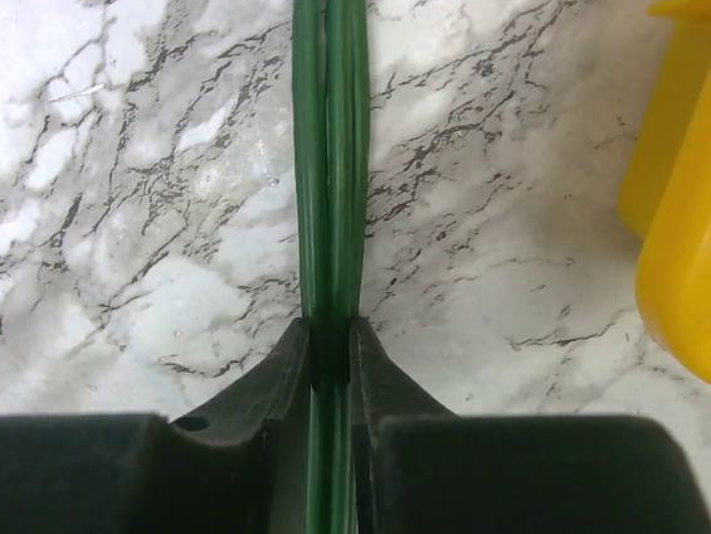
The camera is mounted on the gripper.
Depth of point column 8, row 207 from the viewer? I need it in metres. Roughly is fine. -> 0.15 m.
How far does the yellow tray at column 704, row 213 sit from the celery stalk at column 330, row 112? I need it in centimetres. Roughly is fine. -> 9 cm.
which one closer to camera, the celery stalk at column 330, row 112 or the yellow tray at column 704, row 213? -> The yellow tray.
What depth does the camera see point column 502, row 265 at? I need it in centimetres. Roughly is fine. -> 14 cm.
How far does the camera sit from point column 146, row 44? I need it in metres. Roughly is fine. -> 0.13 m.
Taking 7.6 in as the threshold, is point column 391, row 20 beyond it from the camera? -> Nope.
